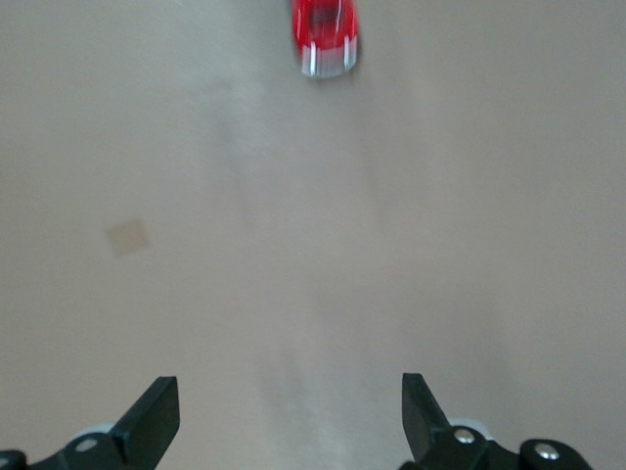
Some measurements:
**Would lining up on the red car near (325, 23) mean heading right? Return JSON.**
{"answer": true}

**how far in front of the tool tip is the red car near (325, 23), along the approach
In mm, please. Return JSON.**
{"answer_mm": 125}

